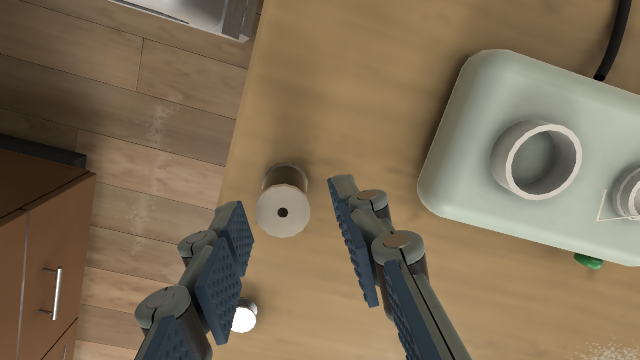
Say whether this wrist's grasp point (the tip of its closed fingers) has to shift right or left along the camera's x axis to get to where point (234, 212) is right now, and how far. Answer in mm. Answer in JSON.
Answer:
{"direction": "left", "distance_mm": 26}

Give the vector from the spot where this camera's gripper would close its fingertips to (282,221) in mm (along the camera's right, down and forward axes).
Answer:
(-6, 0, 29)

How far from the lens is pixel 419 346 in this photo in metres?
0.074

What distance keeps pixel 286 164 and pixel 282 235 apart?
0.054 metres

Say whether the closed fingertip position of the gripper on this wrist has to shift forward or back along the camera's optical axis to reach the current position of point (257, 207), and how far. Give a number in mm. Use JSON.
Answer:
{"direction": "forward", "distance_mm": 26}

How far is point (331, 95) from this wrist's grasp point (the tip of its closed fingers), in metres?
0.098

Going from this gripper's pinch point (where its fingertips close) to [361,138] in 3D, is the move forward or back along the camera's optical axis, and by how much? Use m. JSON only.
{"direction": "forward", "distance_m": 0.069}

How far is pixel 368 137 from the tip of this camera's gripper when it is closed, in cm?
9.7

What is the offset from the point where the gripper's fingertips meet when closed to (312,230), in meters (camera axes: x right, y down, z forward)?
(0.009, 0.013, 0.087)

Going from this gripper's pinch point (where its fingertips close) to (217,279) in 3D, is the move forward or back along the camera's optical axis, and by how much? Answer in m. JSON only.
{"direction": "back", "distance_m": 0.041}

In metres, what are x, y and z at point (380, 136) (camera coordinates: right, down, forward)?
(0.039, -0.028, 0.238)

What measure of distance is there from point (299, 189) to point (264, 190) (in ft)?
0.070

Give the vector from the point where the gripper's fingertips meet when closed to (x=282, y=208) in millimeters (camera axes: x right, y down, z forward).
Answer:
(-8, -6, 40)

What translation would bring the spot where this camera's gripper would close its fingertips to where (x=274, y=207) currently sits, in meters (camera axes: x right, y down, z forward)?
(-0.010, -0.008, 0.026)

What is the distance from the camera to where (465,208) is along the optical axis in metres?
0.208

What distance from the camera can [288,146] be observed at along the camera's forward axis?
236 millimetres

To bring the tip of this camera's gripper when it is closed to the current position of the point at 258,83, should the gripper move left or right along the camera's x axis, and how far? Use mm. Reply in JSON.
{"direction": "left", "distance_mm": 24}

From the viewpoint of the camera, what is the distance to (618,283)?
0.938ft

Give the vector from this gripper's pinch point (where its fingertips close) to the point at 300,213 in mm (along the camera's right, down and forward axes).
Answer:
(3, -4, 28)
